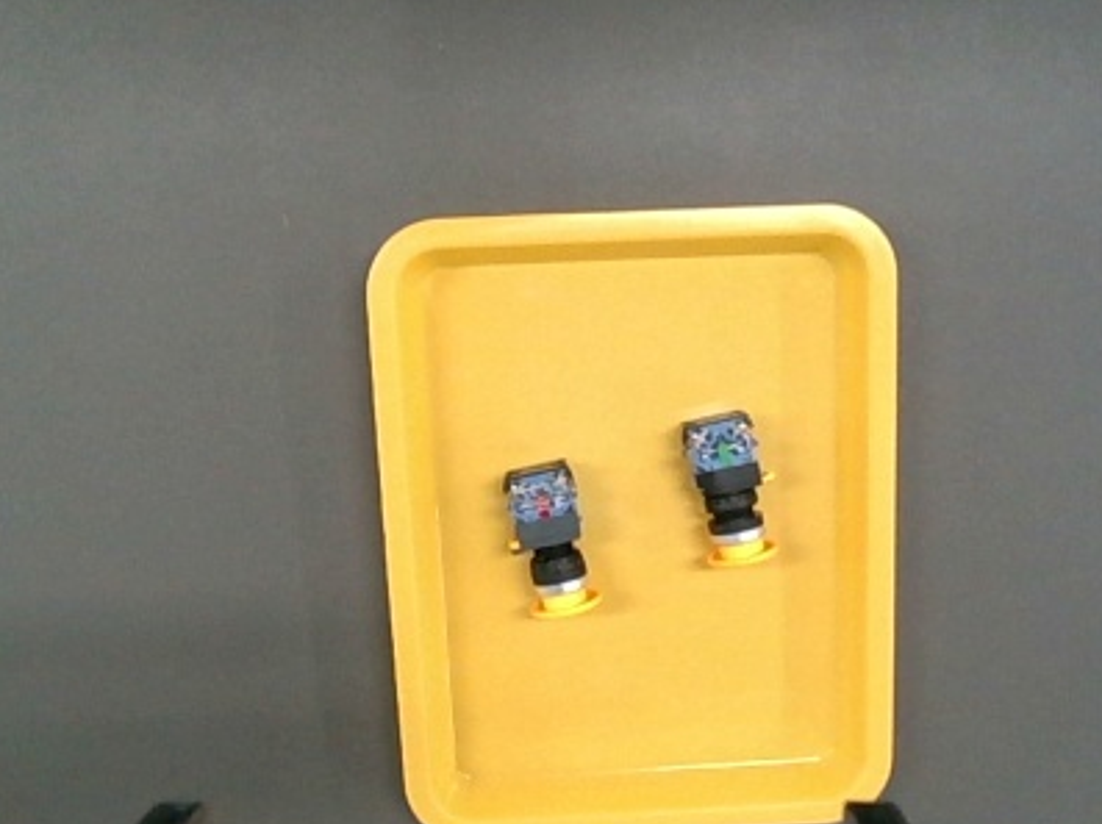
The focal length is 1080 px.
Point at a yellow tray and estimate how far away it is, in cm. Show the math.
Location: (720, 694)
Edge pixels: (385, 533), (893, 516)
Span in the image = √((893 - 385)² + (533 - 516)²) = 508 px
Actual span ≈ 26.4 cm
Distance = focal length × actual span / span in the image = 1080 × 26.4 / 508 = 56.1 cm
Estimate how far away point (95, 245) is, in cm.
55.0
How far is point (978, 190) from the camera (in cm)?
56.0
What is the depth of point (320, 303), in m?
0.559
